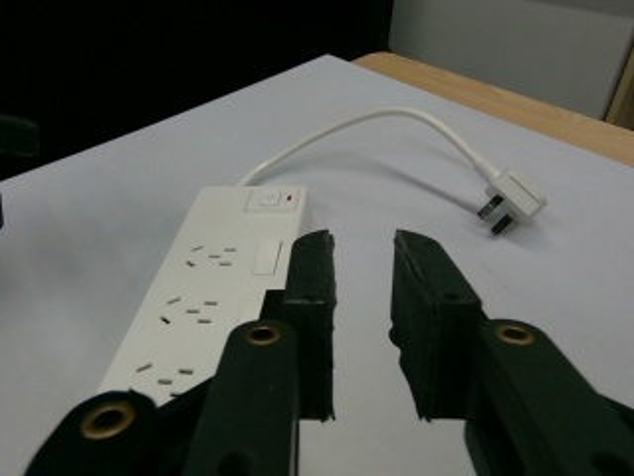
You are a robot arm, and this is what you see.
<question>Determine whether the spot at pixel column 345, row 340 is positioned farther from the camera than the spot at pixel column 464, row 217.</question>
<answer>no</answer>
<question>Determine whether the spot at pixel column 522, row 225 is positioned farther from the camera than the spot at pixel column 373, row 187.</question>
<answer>no</answer>
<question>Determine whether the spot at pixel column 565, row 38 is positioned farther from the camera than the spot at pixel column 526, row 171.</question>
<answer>yes</answer>
